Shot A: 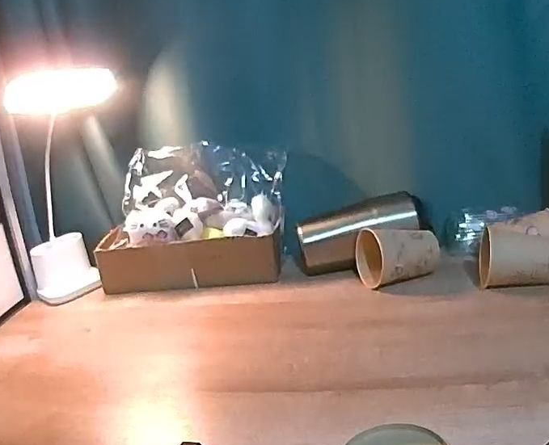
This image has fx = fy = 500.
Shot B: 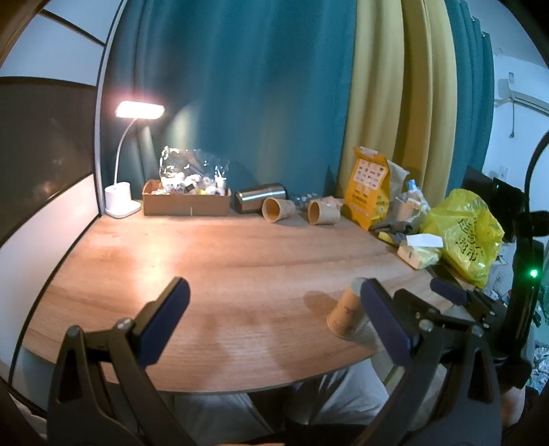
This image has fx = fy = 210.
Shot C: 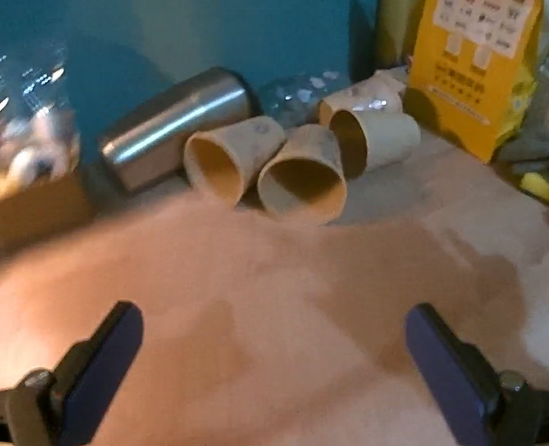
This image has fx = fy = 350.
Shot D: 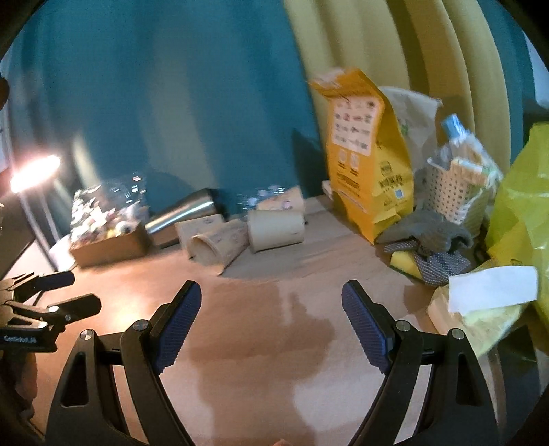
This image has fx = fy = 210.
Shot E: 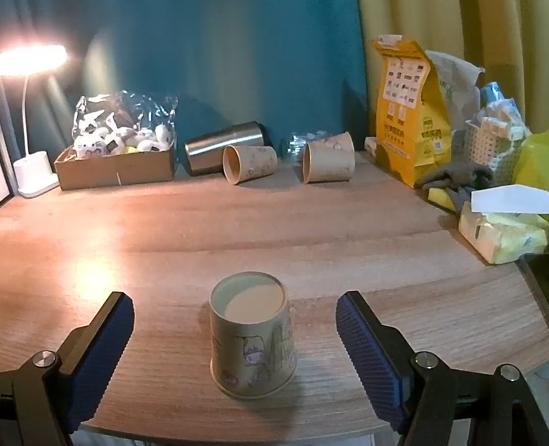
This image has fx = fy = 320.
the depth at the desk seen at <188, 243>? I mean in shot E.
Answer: I'd estimate 41.0 cm.
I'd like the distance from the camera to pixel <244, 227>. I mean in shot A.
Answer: It's about 66.1 cm away.
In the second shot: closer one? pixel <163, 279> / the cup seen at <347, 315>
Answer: the cup seen at <347, 315>
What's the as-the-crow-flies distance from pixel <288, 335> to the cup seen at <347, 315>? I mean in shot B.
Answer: Roughly 8.9 cm.
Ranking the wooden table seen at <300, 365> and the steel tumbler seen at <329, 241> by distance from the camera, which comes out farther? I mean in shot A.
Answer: The steel tumbler.
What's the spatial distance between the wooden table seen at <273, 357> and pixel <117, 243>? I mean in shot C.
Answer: Roughly 17.2 cm.
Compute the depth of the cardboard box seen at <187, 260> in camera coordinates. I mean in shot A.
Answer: I'd estimate 64.2 cm.
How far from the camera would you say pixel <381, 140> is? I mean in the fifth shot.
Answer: Close to 60.7 cm.
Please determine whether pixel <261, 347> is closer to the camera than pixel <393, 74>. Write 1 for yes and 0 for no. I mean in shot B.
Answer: 1
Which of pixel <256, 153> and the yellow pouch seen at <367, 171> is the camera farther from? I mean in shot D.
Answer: The farther one is pixel <256, 153>.
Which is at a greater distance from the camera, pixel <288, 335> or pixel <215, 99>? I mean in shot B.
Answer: Pixel <215, 99> is farther.
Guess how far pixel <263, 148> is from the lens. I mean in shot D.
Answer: 43.8 cm.
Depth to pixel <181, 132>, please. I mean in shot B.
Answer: 55.0 cm.
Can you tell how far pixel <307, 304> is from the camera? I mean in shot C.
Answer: 25.5 cm.
